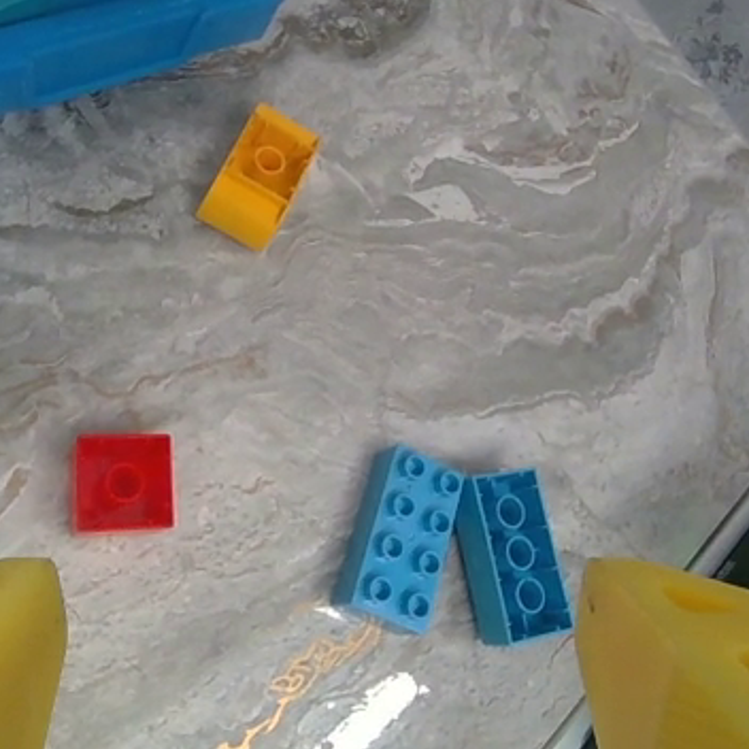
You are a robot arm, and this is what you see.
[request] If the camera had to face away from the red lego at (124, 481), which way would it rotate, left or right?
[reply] Right
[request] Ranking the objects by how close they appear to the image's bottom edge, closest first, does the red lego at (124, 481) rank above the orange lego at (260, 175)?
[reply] Yes
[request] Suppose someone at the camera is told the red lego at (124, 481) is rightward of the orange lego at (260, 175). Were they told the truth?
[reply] No
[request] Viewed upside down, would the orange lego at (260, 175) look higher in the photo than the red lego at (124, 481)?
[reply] No
